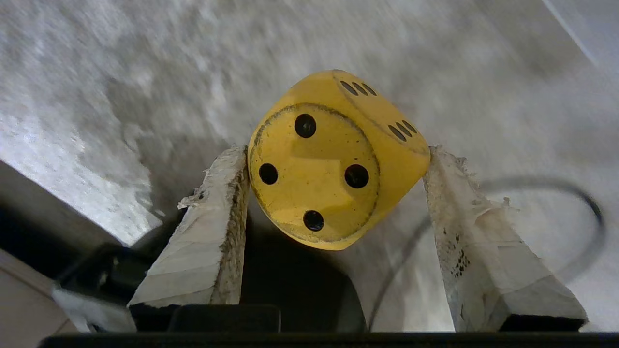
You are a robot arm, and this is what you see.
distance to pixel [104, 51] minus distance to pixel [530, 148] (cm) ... 11
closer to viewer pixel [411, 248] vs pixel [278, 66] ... pixel [278, 66]
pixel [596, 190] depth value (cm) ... 36
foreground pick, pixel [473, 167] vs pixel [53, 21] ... pixel [473, 167]
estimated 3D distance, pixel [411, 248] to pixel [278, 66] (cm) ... 35
